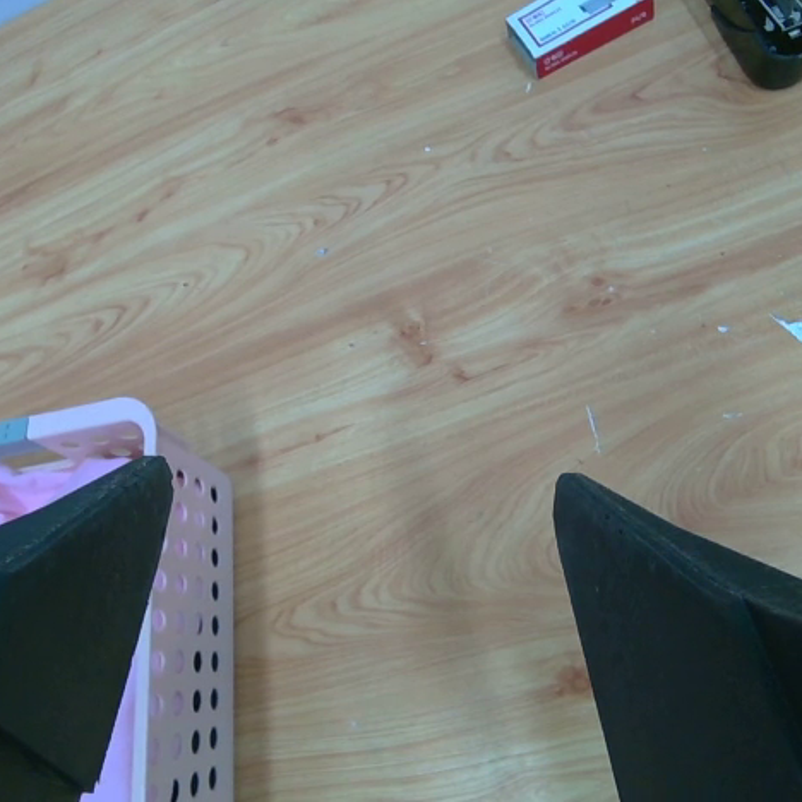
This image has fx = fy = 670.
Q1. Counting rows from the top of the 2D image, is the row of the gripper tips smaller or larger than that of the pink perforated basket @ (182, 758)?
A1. Smaller.

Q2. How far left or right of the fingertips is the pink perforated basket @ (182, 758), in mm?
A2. Left by 66 mm.

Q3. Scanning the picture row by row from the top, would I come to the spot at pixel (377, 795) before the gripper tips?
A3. No.

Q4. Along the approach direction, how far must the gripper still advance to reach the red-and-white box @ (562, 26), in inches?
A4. 11.9 in.

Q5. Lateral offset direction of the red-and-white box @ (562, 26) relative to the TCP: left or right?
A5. Right.

